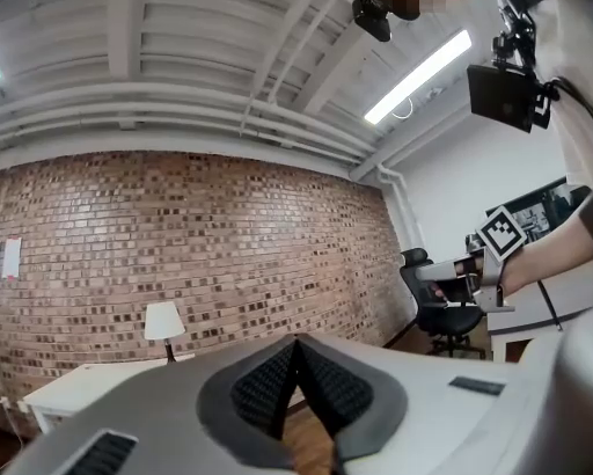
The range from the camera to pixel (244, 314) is 115.8 cm.
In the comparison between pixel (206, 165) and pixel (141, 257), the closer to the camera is pixel (141, 257).
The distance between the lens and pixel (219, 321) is 105.0 cm.
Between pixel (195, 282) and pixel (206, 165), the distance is 100.9 cm.
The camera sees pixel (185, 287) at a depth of 100.9 cm.
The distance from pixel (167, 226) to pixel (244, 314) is 85.8 cm.
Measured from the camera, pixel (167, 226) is 106.0 cm away.
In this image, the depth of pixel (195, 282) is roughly 105.3 cm.
